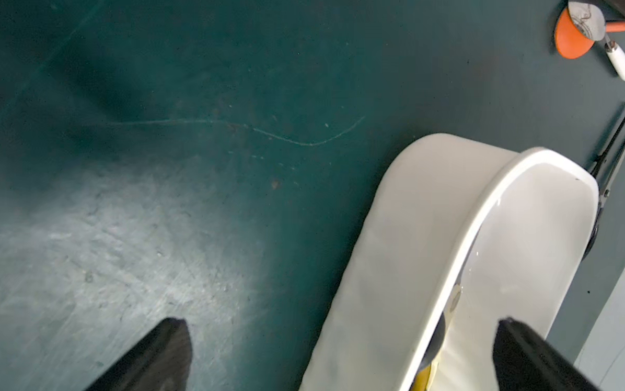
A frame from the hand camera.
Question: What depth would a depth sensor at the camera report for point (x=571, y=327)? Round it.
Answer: About 0.55 m

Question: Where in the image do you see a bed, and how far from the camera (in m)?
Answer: I don't see the bed anywhere in the frame.

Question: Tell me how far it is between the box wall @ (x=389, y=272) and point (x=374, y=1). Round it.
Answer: About 0.11 m

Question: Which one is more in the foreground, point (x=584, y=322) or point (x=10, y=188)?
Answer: Point (x=10, y=188)

